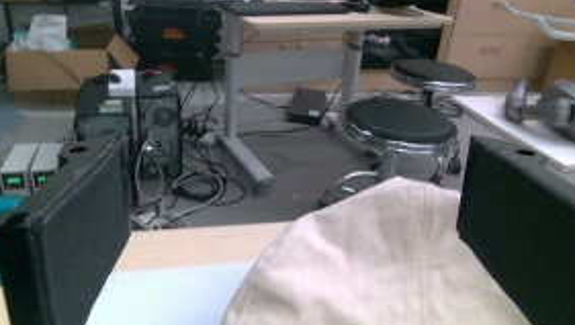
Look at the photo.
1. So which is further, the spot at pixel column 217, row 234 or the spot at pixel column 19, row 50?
spot at pixel column 19, row 50
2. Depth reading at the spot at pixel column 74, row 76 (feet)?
7.0
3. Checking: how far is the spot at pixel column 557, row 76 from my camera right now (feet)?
9.3
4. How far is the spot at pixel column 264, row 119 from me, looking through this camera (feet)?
7.6
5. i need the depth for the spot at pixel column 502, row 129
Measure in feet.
7.7
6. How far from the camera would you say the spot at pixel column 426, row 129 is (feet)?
4.1
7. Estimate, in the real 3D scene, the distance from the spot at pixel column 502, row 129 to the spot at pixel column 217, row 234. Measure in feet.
7.5
